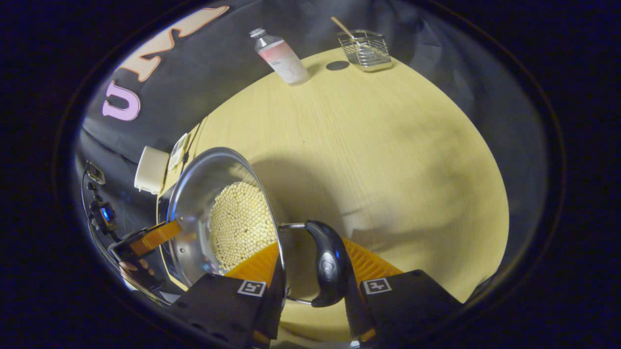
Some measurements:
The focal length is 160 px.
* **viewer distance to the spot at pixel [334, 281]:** 0.080 m.
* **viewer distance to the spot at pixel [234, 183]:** 0.252 m.
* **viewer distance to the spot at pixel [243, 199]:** 0.238 m.
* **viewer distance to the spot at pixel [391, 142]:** 0.187 m.
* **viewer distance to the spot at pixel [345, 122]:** 0.226 m.
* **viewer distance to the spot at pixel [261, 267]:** 0.088 m.
